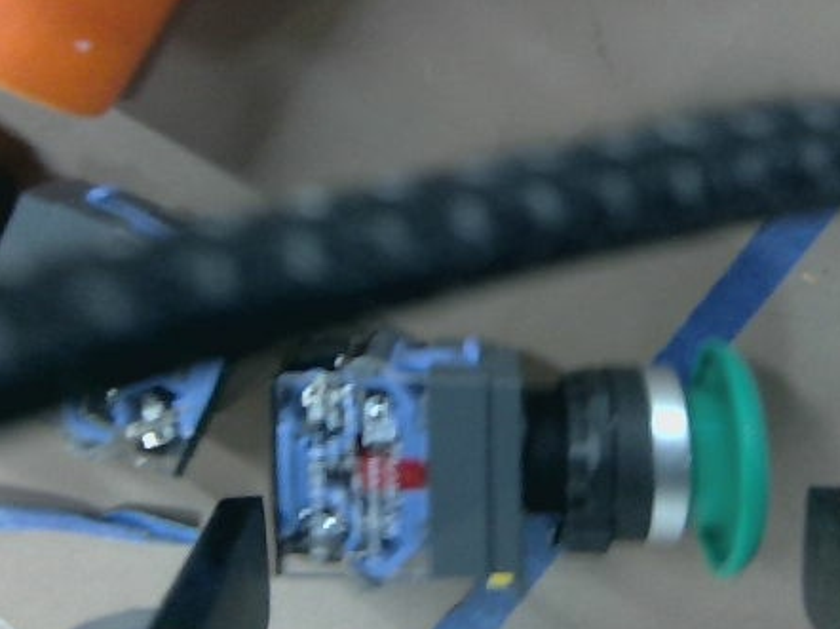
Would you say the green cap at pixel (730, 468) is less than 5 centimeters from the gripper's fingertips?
yes

